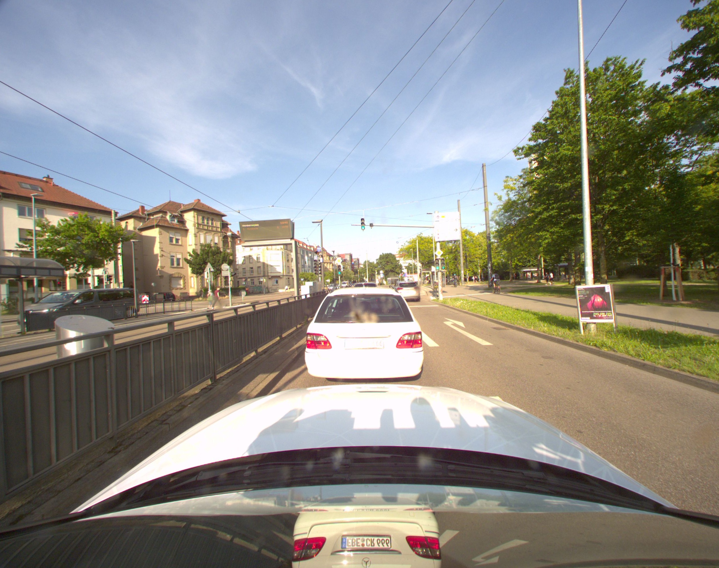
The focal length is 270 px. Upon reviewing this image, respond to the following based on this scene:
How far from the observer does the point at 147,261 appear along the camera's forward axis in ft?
148

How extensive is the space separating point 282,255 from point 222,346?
7621 centimetres

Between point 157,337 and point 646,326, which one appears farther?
point 646,326

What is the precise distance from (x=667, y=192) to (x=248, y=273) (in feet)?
266

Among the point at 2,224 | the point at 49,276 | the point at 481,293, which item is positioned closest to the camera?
the point at 49,276

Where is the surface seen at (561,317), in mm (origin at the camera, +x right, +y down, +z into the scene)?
(6339, 1106, 8670)

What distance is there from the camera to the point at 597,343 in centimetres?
561

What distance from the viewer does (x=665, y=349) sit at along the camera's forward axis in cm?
481

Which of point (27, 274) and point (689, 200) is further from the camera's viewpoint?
point (689, 200)

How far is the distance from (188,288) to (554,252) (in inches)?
2094

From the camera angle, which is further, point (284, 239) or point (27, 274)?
point (27, 274)

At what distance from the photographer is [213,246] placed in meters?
50.5

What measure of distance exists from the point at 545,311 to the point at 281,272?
238 feet

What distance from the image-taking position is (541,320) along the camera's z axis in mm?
8598

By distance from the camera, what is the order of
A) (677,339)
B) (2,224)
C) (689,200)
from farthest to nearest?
(2,224) → (689,200) → (677,339)

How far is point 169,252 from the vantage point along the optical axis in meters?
45.2

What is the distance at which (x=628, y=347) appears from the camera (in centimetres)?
520

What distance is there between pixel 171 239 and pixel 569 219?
178ft

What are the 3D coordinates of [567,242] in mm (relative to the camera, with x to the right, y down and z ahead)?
(12230, -2376, 16174)

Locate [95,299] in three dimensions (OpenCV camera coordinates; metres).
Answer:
(-15.79, 0.99, 15.79)

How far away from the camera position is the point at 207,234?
49.3 m

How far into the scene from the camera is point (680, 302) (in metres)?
10.2

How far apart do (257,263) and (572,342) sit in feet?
256
